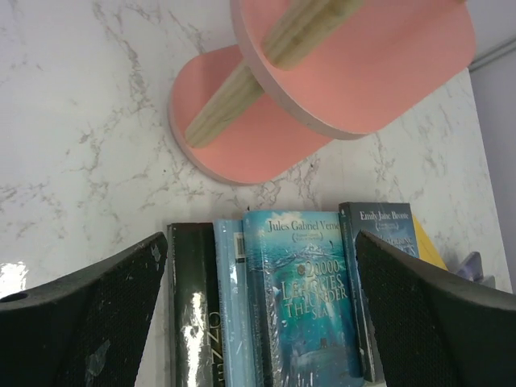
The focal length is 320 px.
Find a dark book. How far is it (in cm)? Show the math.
Location: (196, 330)
Opposite edges: (173, 306), (218, 303)
Apparent size = √((218 - 173)² + (306 - 303)²) = 45 px
Real size ≈ 4.7 cm
Depth = focal length · real size / apparent size = 320 · 4.7 / 45 = 33.4 cm
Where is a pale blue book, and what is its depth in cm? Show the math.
Location: (239, 364)
Opposite edges: (220, 304), (247, 302)
Apparent size = √((247 - 220)² + (304 - 302)²) = 27 px
Real size ≈ 2.9 cm
Depth = focal length · real size / apparent size = 320 · 2.9 / 27 = 34.4 cm
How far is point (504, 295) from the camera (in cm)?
7.1
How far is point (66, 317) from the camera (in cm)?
7.3
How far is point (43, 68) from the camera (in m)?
0.317
